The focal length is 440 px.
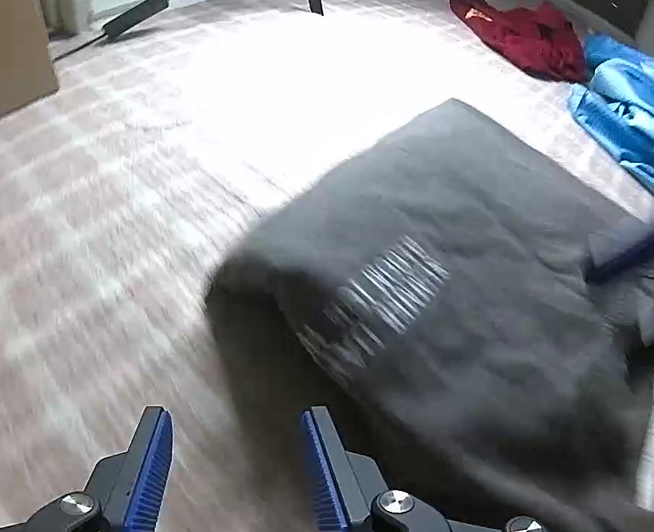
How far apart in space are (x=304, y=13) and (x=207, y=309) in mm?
418

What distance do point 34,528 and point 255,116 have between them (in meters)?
0.283

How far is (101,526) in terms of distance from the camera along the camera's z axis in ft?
0.201

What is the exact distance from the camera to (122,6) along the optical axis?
40.8cm

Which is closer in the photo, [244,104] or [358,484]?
[358,484]

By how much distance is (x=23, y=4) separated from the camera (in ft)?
0.751

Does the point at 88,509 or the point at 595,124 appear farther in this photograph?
the point at 595,124

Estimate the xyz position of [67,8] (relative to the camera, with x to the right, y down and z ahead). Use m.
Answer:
(-0.252, -0.280, 0.348)

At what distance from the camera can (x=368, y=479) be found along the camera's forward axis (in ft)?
0.280

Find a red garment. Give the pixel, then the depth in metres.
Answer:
[525, 34], 0.550 metres

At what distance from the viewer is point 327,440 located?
0.099 meters

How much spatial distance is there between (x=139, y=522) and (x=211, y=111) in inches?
10.85

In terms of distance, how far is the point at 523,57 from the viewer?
50.1cm

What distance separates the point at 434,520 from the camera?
7.1 cm

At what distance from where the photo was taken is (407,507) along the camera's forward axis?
0.074m

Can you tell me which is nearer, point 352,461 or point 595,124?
point 352,461

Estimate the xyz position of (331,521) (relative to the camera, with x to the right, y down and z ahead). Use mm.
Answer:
(3, 49, 76)

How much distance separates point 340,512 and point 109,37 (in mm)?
441

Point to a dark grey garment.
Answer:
(446, 304)

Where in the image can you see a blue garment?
(640, 110)
